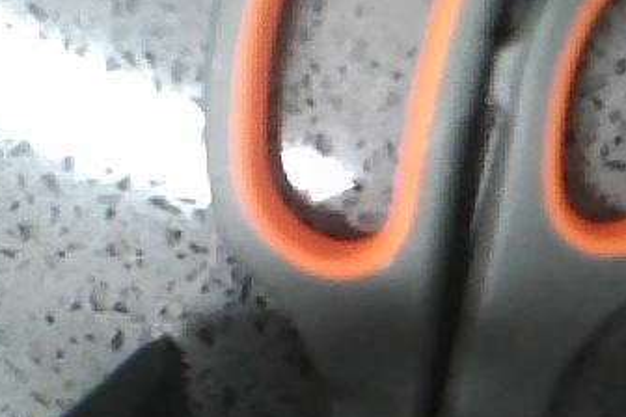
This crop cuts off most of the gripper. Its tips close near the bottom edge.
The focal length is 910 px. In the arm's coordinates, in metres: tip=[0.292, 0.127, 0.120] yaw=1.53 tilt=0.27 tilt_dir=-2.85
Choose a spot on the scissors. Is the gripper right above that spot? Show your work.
Scissors: at (446, 321)
Going straight down, the gripper lands at: (431, 400)
Gap right in the image ≈ 0.003 m
Gap up in the image ≈ 0.010 m
Image right, in the arm's axes = (cos(yaw), sin(yaw)) = (cos(1.53), sin(1.53)) = (0.041, 0.999)
Image up, in the arm's axes = (-sin(yaw), cos(yaw)) = (-0.999, 0.041)
Move = gap right × image right + gap up × image up = 0.003 × (0.041, 0.999) + 0.010 × (-0.999, 0.041) = (-0.010, 0.003) m
Target = tip + move = (0.292, 0.127) + (-0.010, 0.003) = (0.282, 0.130) m
Length of the move = √((-0.010)² + 0.003²) = 0.010 m
Lined up (within 0.02 m)? 0.010 < 0.02, so yes
